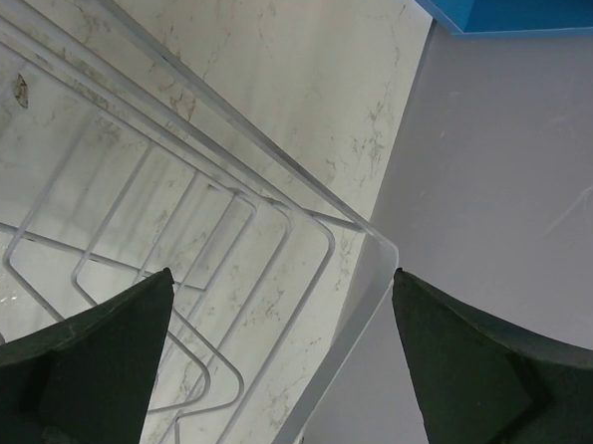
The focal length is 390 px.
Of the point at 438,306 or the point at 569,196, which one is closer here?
the point at 438,306

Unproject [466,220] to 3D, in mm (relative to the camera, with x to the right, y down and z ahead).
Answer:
(162, -1, 373)

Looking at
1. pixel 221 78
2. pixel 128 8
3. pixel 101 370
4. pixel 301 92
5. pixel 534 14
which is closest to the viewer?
pixel 101 370

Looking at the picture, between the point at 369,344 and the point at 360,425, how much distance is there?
94 mm

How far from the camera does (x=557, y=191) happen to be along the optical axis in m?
0.322

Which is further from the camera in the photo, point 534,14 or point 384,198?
point 384,198

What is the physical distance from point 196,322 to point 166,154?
0.119 m

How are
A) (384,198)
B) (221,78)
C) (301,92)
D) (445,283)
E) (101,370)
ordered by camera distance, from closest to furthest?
(101,370) → (221,78) → (301,92) → (445,283) → (384,198)

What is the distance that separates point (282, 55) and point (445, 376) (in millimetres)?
211

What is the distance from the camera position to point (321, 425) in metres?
0.475

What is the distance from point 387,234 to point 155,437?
291 millimetres

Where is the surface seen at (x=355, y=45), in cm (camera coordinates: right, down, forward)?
(4.3, -12.9, 28.5)

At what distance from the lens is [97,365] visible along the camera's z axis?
0.293 ft

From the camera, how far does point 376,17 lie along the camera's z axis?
0.950 feet

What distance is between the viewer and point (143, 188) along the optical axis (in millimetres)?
213

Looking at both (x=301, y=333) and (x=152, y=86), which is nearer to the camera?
(x=152, y=86)

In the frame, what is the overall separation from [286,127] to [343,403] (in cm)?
34.1

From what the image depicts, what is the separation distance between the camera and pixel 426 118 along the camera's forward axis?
0.409 meters

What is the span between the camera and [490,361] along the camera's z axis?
0.080 metres

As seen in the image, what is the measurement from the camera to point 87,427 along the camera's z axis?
8.4 centimetres

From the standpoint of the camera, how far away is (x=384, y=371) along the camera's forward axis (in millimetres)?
421

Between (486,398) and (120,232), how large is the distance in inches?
7.58

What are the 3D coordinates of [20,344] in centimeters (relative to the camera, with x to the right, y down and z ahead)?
(-5.9, 2.6, 8.1)
